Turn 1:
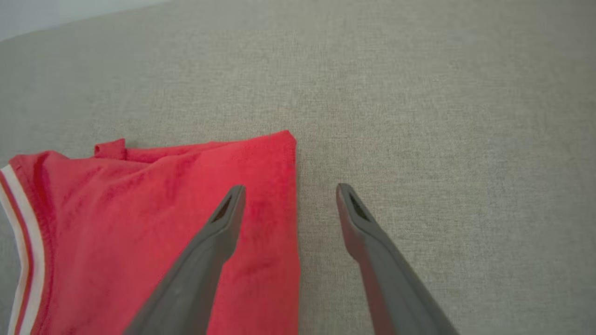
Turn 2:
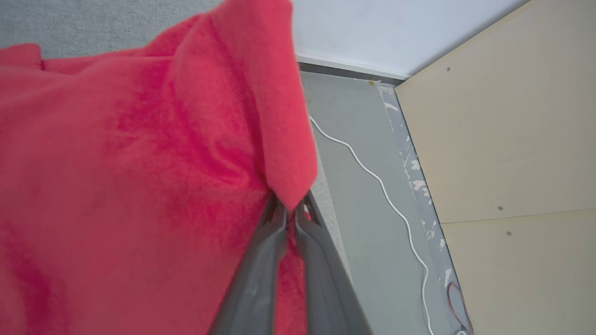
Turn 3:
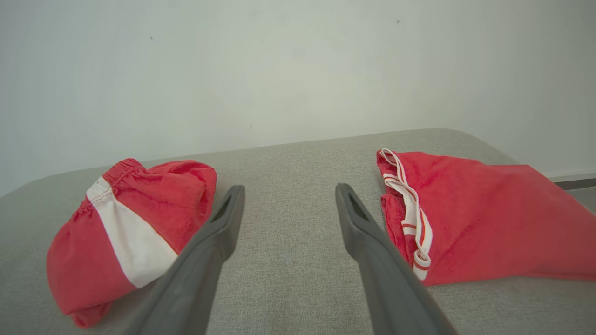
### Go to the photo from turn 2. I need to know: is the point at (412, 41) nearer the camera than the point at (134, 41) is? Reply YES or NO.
NO

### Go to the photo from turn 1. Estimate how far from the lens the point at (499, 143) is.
Roughly 17 centimetres from the viewpoint.

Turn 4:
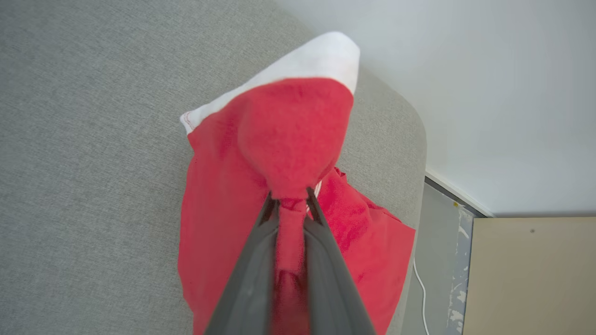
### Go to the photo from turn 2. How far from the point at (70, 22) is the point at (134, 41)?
It's about 4 centimetres.

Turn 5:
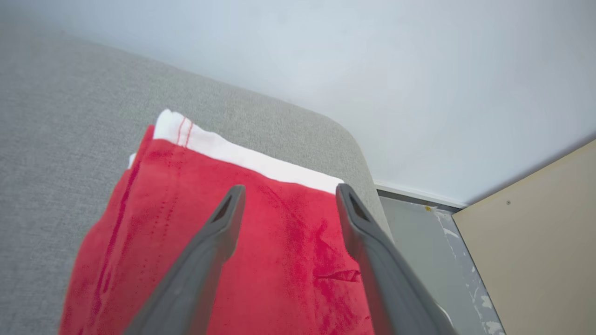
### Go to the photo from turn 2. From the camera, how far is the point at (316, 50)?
62 centimetres from the camera.

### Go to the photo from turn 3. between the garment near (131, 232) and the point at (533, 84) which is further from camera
The point at (533, 84) is further.

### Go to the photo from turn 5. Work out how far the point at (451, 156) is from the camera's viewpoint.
67 centimetres, roughly.

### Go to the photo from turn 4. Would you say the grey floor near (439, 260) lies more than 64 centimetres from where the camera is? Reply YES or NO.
YES

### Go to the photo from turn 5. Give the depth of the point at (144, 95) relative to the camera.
23 centimetres or so.

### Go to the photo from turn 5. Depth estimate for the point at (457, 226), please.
About 94 centimetres.

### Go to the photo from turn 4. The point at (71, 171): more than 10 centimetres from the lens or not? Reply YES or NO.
YES

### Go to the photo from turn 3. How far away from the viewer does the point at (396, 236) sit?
22 centimetres.

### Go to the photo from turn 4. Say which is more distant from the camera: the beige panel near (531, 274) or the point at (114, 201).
The beige panel near (531, 274) is deeper.

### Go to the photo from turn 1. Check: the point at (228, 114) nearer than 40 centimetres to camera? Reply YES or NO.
YES

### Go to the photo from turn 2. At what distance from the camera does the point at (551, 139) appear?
It's roughly 49 centimetres from the lens.

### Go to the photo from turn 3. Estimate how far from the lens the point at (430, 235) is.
Looks like 20 centimetres.

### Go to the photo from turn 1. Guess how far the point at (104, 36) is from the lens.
Maybe 29 centimetres.

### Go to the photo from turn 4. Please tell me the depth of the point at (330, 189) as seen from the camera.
24 centimetres from the camera.

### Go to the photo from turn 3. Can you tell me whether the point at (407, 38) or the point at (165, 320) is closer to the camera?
Pretty sure it's the point at (165, 320).

